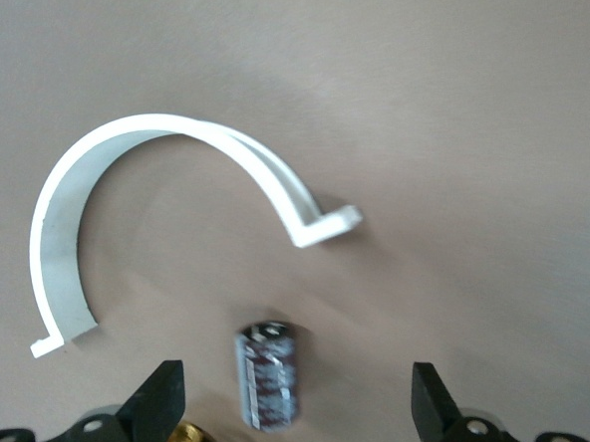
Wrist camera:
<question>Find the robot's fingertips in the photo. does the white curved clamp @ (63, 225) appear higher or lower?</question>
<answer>In the photo, the white curved clamp @ (63, 225) appears higher than the robot's fingertips.</answer>
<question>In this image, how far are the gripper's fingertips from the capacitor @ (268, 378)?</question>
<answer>The fingertips are 2.9 cm from the capacitor @ (268, 378).</answer>
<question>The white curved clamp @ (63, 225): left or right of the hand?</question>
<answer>Should be left.</answer>
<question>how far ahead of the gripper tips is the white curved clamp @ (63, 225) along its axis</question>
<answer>Roughly 5.5 cm.</answer>
